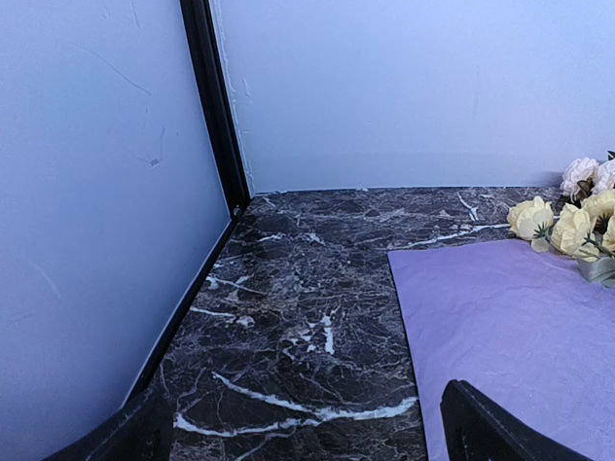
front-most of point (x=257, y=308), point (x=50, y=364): point (x=50, y=364)
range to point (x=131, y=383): 25.5 cm
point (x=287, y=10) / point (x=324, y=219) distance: 27.6 cm
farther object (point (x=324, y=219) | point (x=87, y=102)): point (x=324, y=219)
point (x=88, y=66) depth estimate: 21.8 cm
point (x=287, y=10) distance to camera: 36.7 cm
